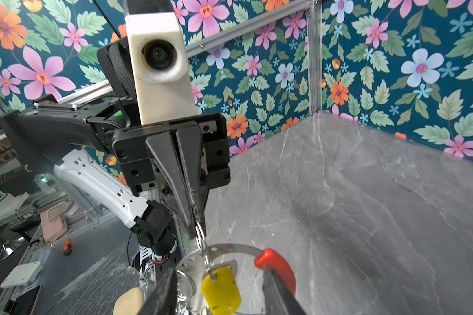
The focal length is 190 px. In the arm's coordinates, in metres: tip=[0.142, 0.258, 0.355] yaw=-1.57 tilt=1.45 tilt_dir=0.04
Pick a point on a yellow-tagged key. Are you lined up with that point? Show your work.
Yellow-tagged key: at (220, 291)
Going straight down, the gripper lands at: (233, 306)
Error right in the image ~ -0.006 m
Error up in the image ~ 0.006 m
Image right, in the arm's axes = (cos(yaw), sin(yaw)) = (cos(-1.57), sin(-1.57)) = (0.001, -1.000)
Image up, in the arm's axes = (-sin(yaw), cos(yaw)) = (1.000, 0.001)
Move = error right * image right + error up * image up = -0.006 * (0.001, -1.000) + 0.006 * (1.000, 0.001) = (0.006, 0.006) m
Target = tip + move = (0.142, 0.258) + (0.006, 0.006) = (0.148, 0.264) m
Length of the move = sqrt(0.006**2 + 0.006**2) = 0.008 m
Lined up (within 0.02 m)? 0.008 < 0.02, so yes
